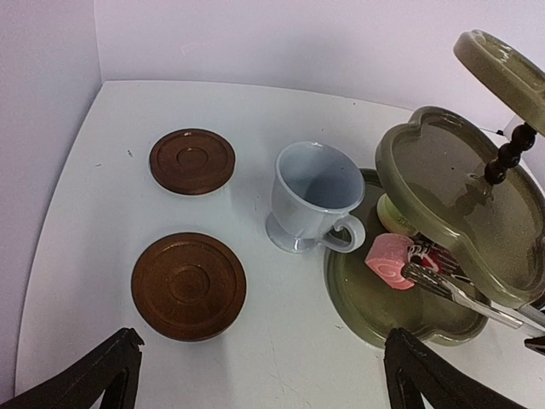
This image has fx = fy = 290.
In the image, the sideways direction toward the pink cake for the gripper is right.
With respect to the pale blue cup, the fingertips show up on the left side of the frame.
